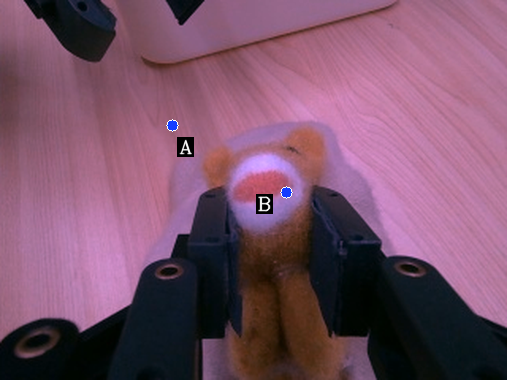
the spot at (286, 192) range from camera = 7.4 centimetres
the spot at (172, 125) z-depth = 25.4 centimetres
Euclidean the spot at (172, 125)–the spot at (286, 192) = 19.8 centimetres
